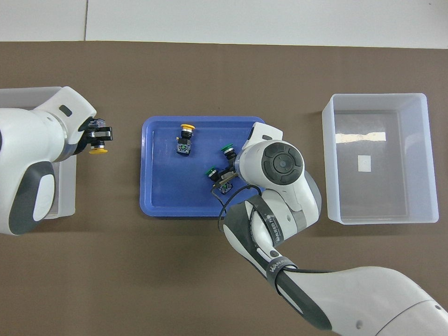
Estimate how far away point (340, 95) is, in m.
0.887
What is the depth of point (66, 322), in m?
0.814
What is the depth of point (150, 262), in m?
0.847
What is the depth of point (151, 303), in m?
0.827
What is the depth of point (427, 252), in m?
0.855
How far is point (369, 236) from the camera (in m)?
0.858
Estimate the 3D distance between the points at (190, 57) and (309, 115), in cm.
37.8
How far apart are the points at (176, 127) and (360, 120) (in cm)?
51.6
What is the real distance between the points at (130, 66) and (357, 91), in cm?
65.2
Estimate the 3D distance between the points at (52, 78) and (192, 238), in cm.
60.2
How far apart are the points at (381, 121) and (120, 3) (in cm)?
83.1
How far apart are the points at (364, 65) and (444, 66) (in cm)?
23.1
